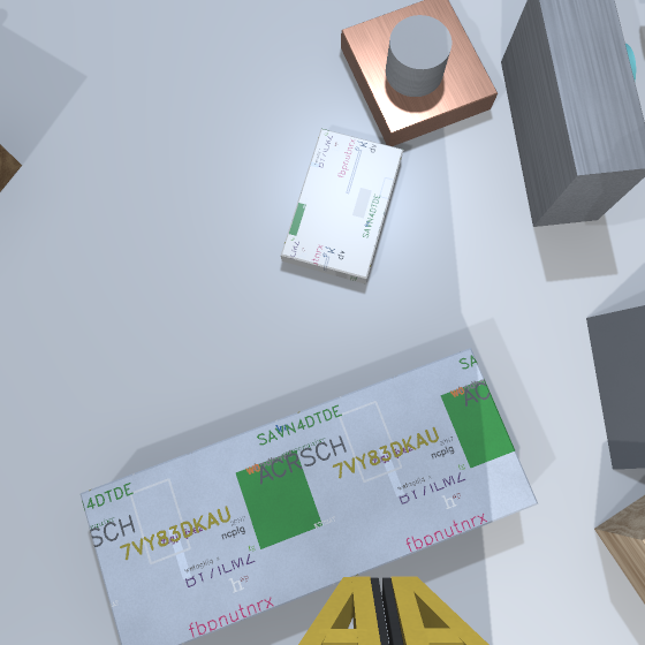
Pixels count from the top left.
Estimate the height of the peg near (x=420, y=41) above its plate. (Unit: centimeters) 2.4 centimeters.
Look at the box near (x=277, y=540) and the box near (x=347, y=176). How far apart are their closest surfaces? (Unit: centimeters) 5.4 centimeters.
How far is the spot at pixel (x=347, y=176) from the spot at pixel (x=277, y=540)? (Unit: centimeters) 18.8 centimeters.
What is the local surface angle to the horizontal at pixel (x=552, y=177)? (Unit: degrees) 90 degrees.
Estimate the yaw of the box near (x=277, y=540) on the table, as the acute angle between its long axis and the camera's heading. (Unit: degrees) 72 degrees.
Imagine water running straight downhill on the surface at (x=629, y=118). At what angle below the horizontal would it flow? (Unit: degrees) 0 degrees.
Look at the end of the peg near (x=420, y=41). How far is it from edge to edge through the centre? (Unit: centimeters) 3.2 centimeters.
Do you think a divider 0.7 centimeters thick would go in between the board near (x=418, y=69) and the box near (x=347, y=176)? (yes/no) No.
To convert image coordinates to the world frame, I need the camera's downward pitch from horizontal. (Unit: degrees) 77 degrees.
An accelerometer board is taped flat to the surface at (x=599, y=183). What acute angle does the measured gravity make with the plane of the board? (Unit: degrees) 0 degrees.
